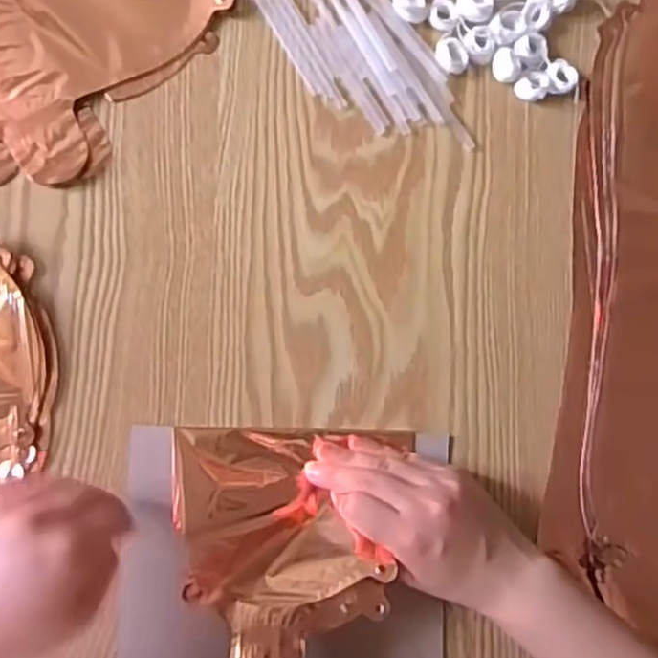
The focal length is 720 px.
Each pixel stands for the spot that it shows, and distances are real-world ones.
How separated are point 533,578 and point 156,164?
332mm

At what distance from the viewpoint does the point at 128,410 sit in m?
0.432

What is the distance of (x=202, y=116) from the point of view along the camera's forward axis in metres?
0.449

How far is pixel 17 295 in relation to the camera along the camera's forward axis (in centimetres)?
42.3

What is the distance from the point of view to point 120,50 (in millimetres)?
443

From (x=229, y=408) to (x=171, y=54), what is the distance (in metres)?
0.220

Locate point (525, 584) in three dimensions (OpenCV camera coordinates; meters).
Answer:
(0.112, 0.146, 0.407)

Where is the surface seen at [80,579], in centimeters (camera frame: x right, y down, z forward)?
(-11.6, 11.7, 33.5)

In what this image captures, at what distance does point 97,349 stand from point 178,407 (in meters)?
0.060

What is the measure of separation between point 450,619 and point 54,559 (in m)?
0.248

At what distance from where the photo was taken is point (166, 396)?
17.21 inches

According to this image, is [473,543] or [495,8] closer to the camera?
[473,543]

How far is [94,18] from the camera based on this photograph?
442 millimetres

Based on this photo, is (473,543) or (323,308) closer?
(473,543)

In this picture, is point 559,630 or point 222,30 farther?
point 222,30

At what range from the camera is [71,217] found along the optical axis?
43.6cm

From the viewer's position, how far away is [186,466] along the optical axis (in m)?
0.412

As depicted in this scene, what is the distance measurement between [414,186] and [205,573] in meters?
0.266

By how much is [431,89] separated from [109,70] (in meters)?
0.200

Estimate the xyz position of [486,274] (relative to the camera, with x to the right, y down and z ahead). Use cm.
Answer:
(10.2, -3.5, 46.2)

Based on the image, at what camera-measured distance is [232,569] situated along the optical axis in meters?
0.407
